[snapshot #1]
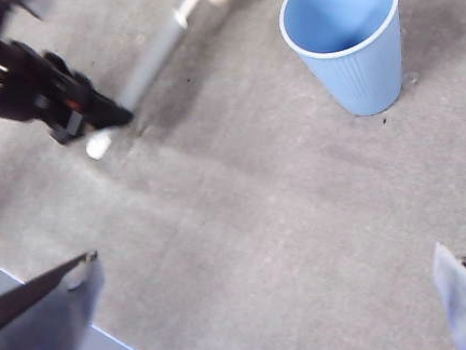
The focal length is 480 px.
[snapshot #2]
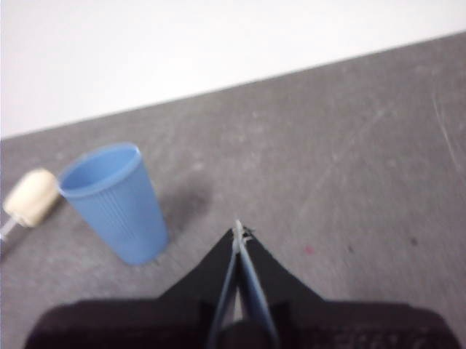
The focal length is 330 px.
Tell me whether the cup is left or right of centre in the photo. left
